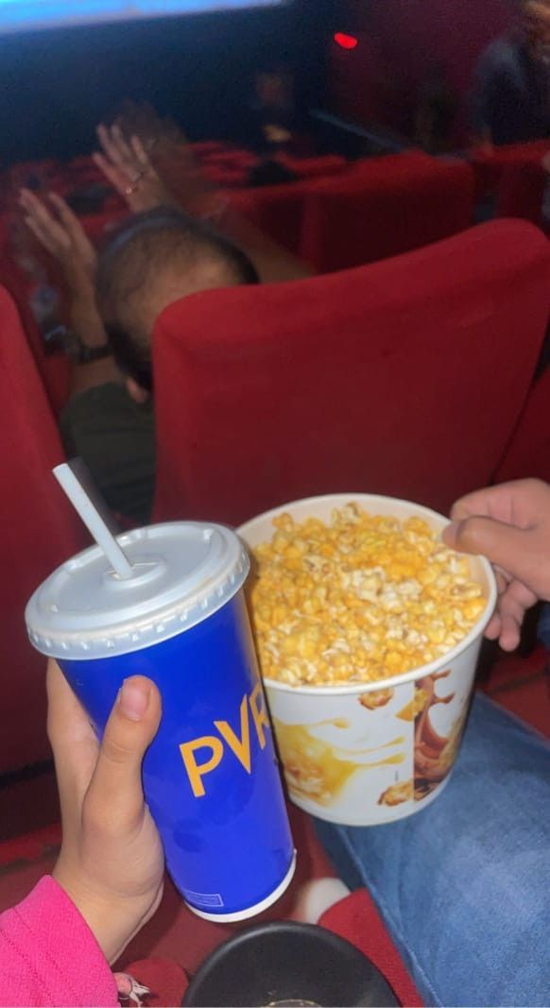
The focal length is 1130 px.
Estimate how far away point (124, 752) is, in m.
0.497
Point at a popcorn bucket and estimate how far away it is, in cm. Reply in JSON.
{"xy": [374, 718], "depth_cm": 61.6}
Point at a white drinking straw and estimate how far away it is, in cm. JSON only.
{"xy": [93, 521], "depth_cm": 49.9}
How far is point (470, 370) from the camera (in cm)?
80.5
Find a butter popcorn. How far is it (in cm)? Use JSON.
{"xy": [357, 598], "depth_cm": 68.0}
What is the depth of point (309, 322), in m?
0.702
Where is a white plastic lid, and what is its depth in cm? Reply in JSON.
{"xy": [140, 599], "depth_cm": 49.3}
